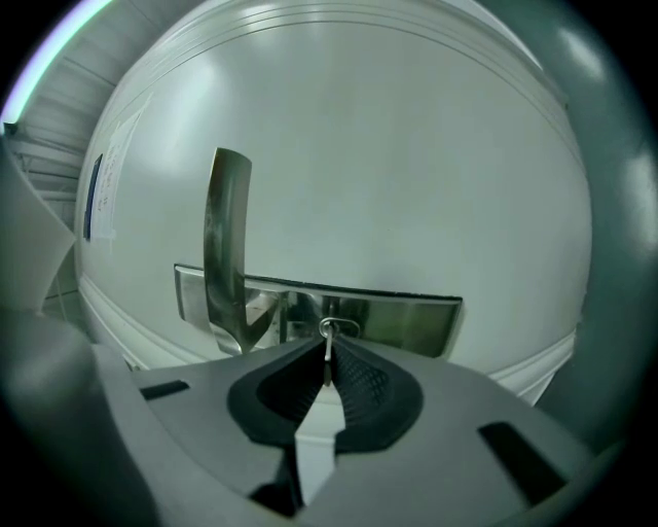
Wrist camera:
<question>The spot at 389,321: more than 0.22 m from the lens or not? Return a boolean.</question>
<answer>False</answer>
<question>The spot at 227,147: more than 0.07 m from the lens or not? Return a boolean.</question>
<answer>True</answer>
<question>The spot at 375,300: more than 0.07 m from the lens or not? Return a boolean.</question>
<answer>True</answer>
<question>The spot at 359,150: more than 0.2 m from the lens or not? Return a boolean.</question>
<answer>False</answer>
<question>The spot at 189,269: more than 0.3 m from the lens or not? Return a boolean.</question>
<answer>False</answer>
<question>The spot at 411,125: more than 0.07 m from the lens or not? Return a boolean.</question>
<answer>True</answer>
